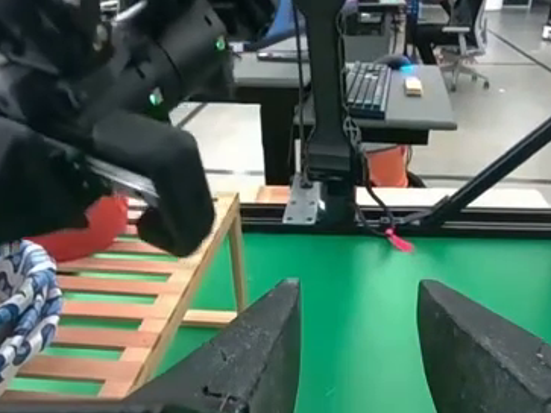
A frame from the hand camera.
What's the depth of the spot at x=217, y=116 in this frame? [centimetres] It's roughly 384.5 cm from the lens.
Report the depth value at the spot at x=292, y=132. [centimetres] Its depth is about 110.9 cm.
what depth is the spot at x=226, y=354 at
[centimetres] Somewhere near 7.2 cm.
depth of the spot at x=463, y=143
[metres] I'd say 3.292 m.
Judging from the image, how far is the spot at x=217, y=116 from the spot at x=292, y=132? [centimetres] Roughly 282.7 cm in a straight line.
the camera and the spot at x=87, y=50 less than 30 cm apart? yep
